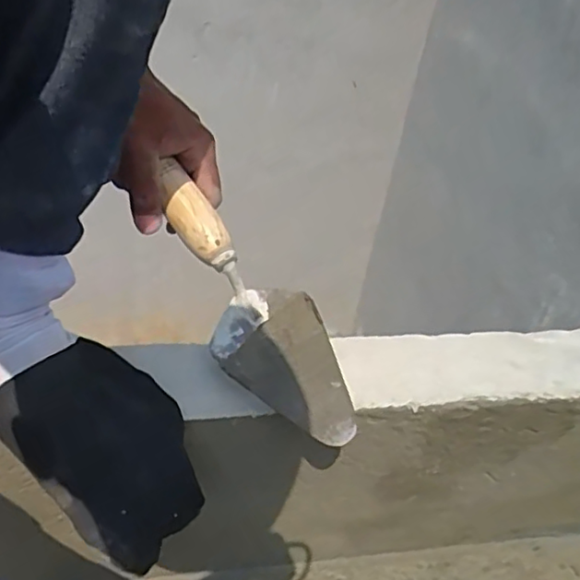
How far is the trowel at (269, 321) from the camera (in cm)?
47.3
